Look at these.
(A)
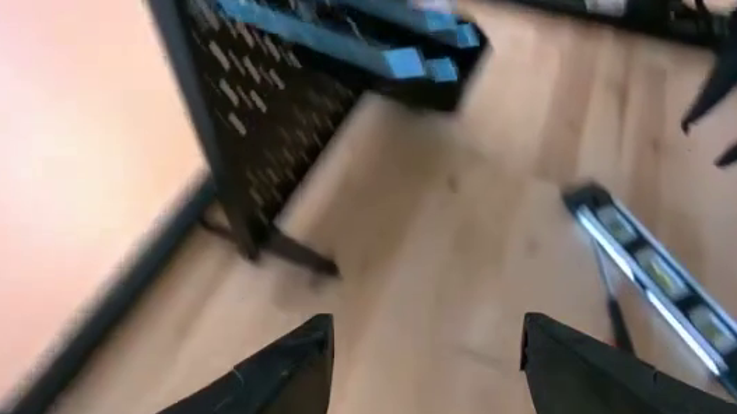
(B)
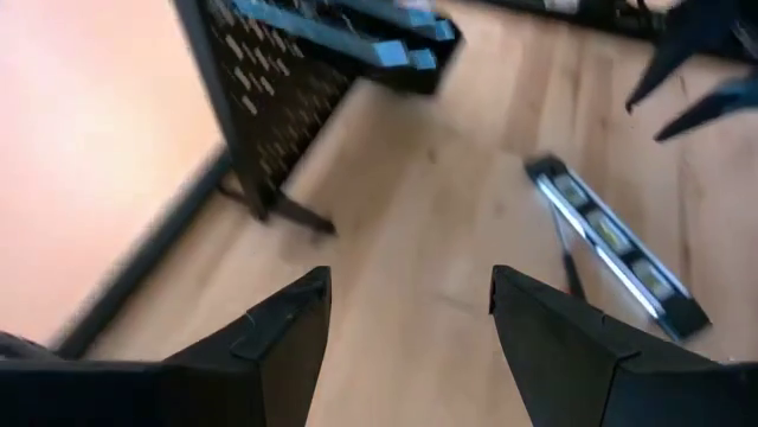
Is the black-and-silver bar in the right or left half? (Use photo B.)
right

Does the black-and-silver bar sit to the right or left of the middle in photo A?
right

